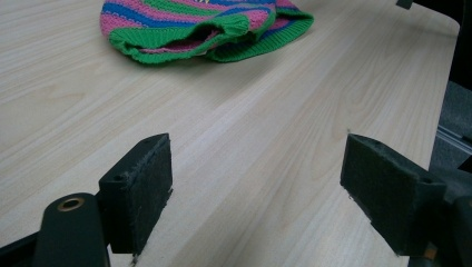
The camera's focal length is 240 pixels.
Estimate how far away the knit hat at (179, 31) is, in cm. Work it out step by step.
Real size ≈ 20.3 cm
Edge pixels: (102, 31), (304, 31)
Size in pixels = 304 - 102 = 202 px
Depth = focal length × real size / size in pixels = 240 × 20.3 / 202 = 24.1 cm
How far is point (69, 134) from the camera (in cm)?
15.8
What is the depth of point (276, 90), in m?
0.21
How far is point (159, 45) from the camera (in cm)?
21.2
